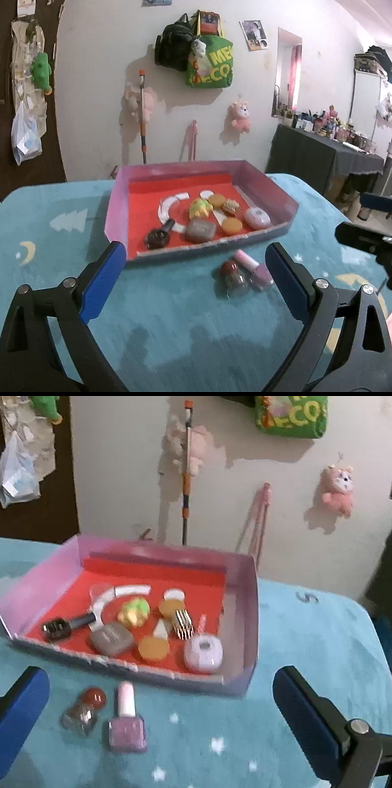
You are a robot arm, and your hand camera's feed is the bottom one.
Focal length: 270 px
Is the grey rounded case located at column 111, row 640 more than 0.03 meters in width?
Yes
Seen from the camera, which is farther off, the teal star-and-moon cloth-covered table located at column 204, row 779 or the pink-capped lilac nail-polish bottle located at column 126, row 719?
The pink-capped lilac nail-polish bottle
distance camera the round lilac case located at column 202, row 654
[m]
0.301 meters
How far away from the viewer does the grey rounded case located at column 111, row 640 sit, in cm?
32.8 centimeters
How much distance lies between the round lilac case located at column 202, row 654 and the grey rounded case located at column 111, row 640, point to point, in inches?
4.4 inches
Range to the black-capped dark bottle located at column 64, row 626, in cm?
34.2 centimeters
